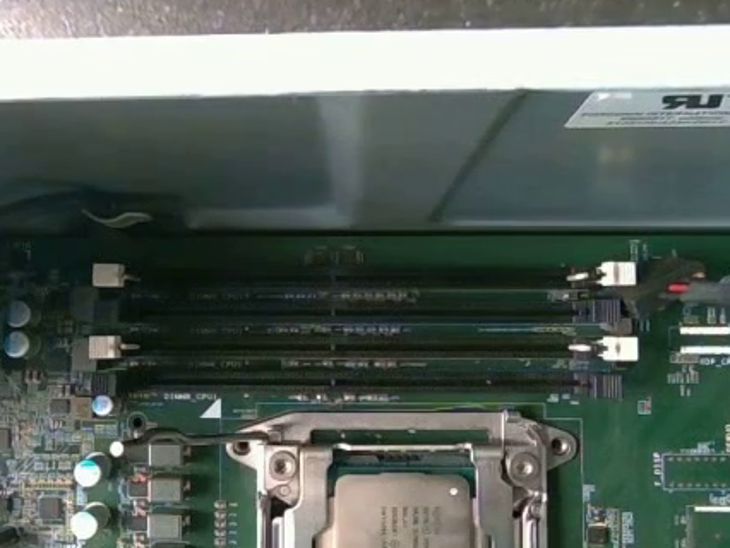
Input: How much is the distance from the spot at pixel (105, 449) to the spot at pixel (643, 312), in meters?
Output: about 0.160 m
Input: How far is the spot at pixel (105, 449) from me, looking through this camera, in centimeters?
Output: about 20.0 cm
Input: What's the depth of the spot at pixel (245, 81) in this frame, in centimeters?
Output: about 5.8 cm
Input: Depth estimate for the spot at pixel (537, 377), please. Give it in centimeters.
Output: about 20.2 cm
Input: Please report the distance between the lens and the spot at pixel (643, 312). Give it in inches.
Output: about 7.3 in
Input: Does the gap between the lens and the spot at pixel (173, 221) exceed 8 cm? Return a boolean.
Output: true
